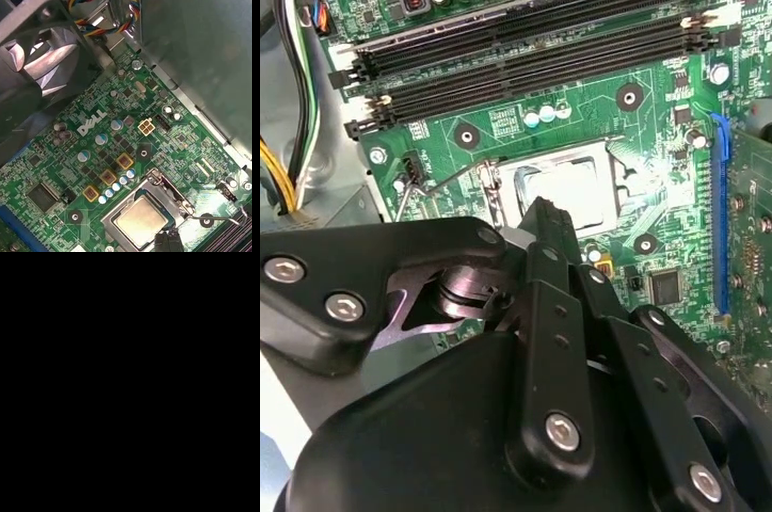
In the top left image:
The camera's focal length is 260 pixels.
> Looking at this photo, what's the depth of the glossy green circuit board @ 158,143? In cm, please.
Its depth is about 21.1 cm.
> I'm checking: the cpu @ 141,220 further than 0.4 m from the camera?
no
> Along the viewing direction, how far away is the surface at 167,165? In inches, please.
8.3 in.
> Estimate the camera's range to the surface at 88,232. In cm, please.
Roughly 21.3 cm.
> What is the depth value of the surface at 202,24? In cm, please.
Approximately 10.5 cm.
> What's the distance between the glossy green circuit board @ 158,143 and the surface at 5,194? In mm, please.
Looks like 129 mm.
